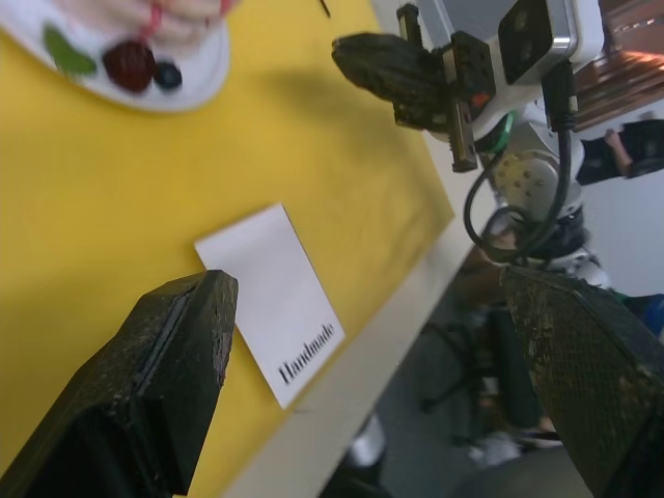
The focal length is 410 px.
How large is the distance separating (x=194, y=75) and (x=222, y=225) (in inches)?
2.77

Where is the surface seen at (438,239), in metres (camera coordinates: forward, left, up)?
(0.422, -0.107, 0.016)

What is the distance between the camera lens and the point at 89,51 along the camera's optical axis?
0.475ft

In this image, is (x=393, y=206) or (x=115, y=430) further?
(x=393, y=206)

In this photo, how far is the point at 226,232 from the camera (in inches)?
7.39

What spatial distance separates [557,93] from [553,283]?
0.169m

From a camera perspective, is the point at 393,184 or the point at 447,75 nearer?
the point at 447,75

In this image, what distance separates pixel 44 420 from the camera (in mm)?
56

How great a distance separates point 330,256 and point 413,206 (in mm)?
147

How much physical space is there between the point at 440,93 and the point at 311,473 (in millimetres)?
224

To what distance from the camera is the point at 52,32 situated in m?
0.138

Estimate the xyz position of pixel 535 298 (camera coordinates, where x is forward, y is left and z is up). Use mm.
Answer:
(86, -42, -9)

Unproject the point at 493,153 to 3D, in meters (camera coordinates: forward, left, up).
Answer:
(0.303, -0.118, 0.075)

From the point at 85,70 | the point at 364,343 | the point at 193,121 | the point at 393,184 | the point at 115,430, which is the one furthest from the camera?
the point at 393,184

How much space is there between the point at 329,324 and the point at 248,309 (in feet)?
0.178

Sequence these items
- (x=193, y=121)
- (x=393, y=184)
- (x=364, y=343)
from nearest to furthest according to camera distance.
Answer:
(x=193, y=121)
(x=364, y=343)
(x=393, y=184)

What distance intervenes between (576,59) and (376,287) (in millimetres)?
173

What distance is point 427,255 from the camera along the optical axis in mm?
391

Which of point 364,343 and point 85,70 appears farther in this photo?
point 364,343

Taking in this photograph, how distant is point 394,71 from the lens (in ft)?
0.730

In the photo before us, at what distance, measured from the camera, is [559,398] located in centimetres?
7.9

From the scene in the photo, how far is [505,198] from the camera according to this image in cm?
34.7

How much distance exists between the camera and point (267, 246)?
0.669 ft
